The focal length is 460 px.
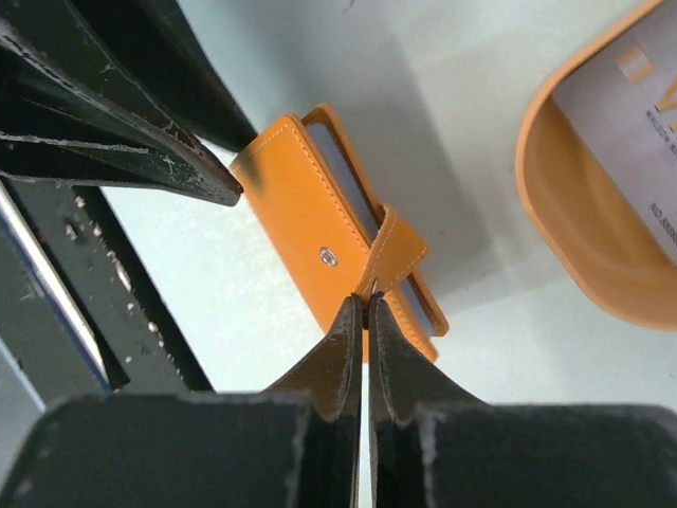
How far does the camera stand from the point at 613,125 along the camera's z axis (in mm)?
158

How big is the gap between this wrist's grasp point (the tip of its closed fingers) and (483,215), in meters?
0.080

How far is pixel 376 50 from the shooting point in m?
0.188

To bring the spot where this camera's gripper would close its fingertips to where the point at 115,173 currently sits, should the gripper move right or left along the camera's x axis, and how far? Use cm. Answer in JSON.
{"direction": "left", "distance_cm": 8.9}

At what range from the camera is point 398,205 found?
207 mm

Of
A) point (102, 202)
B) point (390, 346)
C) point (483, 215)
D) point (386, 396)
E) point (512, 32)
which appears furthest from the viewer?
point (102, 202)

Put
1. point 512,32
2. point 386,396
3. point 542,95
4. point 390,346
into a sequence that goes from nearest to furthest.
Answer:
point 386,396 < point 390,346 < point 542,95 < point 512,32

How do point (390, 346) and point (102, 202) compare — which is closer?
point (390, 346)

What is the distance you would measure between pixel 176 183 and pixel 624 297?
0.169 metres

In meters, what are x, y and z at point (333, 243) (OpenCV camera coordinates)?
(-0.001, -0.004, 0.170)

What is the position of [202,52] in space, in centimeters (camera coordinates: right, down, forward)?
(-4.7, -7.0, 16.2)

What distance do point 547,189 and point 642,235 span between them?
0.137 feet

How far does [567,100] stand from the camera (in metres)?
0.161

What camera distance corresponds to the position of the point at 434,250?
0.208 meters

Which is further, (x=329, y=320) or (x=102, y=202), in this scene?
(x=102, y=202)

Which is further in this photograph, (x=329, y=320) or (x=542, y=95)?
(x=329, y=320)

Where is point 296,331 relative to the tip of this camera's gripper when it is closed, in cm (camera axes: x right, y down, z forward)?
(-3.1, 2.5, 9.8)

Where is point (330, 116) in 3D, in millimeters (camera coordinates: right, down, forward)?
(-3, -49, 165)

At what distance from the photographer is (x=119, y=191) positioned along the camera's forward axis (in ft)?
0.830

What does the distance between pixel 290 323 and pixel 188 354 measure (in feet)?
0.242

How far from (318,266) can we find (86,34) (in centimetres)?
10.3

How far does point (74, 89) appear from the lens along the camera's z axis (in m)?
0.121

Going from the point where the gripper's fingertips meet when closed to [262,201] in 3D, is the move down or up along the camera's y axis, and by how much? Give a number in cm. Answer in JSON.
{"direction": "up", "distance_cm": 3.7}

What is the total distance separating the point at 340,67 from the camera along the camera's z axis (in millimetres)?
195

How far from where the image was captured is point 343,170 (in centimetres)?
16.6

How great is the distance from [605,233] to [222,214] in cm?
17.8

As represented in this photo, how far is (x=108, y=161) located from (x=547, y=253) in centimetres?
17.7
